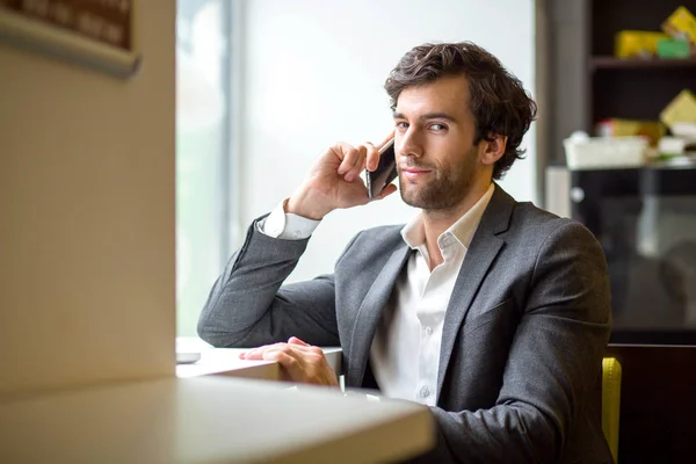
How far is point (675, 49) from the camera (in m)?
3.37
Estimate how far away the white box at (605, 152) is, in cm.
311.3
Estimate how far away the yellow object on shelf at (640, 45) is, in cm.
343.9
